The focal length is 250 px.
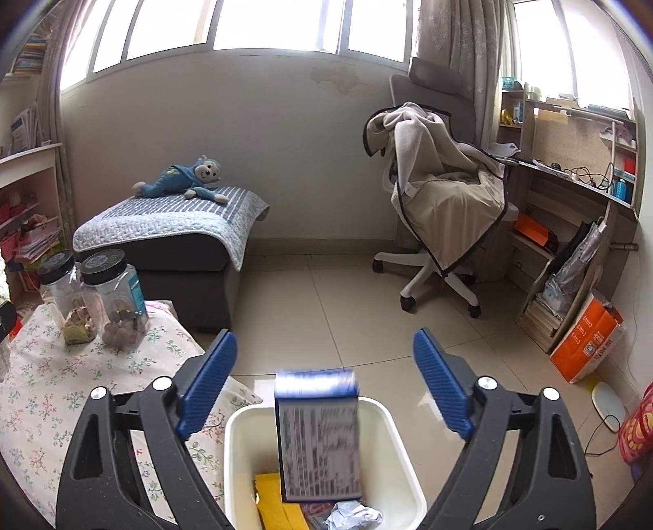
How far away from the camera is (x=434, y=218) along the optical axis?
0.72 m

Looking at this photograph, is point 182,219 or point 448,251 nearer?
point 182,219

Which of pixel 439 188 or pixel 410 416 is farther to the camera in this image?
pixel 439 188

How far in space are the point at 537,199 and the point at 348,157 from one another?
1.07 m

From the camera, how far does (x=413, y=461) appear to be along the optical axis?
440 mm

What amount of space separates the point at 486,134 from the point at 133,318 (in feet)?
5.07

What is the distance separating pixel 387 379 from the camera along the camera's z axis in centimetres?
66.6

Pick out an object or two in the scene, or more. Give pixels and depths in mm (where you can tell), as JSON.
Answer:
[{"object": "white bin", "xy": [403, 456], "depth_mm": 239}, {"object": "blanket", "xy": [440, 204], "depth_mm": 705}, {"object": "quilted cover", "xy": [172, 227], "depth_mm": 542}, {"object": "yellow packet", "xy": [272, 502]}]

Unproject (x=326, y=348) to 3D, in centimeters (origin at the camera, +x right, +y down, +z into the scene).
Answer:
(-0.2, 25.5, 76.2)

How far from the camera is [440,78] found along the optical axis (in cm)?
90.2

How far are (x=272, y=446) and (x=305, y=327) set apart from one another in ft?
1.73

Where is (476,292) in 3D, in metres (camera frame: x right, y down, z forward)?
(0.771, 0.135, 1.137)

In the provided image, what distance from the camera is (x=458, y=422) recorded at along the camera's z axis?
2.42 inches

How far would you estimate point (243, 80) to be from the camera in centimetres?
86.1

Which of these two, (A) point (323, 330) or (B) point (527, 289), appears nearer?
(A) point (323, 330)

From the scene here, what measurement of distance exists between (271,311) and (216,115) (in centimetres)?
89.8

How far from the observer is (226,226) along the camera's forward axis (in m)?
0.62

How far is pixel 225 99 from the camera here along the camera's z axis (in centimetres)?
88.5
